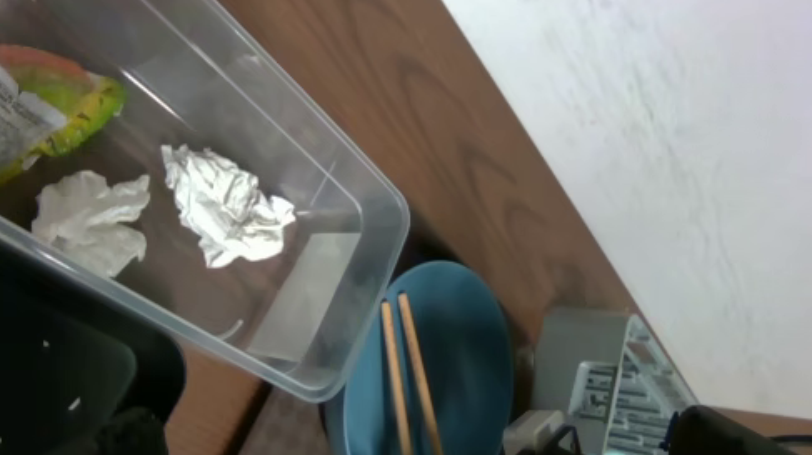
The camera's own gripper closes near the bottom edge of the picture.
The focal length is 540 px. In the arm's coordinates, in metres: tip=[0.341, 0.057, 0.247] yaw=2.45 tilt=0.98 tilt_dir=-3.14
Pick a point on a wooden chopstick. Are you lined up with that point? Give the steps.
Wooden chopstick: pixel (397, 375)
Going straight down, the gripper lands at: (17, 344)
Offset right in the image ≈ 0.244 m
Offset up in the image ≈ -0.034 m
Image right, in the arm's axes = (cos(yaw), sin(yaw)) = (cos(2.45), sin(2.45)) = (-0.770, 0.638)
Image up, in the arm's axes = (-sin(yaw), cos(yaw)) = (-0.638, -0.770)
Move = offset right × image right + offset up × image up = 0.244 × (-0.770, 0.638) + (-0.034) × (-0.638, -0.770) = (-0.166, 0.182) m
Goal = tip + move = (0.341, 0.057) + (-0.166, 0.182) = (0.175, 0.239) m
Length of the move = √((-0.166)² + 0.182²) = 0.246 m
Lined up (within 0.02 m)? 0.246 ≥ 0.02, so no
